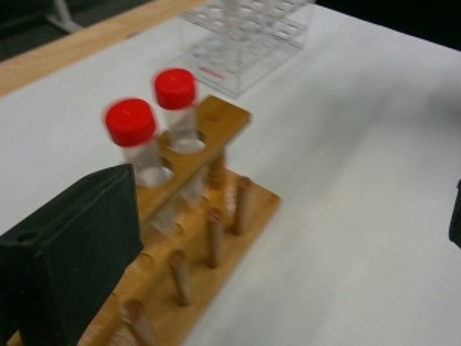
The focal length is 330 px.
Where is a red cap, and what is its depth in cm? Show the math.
Location: (175, 94)
Edges: (154, 88), (195, 88)
Apparent size = 195 − 154 = 41 px
True size ≈ 1.9 cm
Depth = focal length × true size / apparent size = 330 × 1.9 / 41 = 15.3 cm
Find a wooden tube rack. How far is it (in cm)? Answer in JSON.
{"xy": [145, 286], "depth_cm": 20.5}
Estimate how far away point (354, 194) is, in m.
0.289
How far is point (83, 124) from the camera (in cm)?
31.8
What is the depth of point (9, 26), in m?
1.584
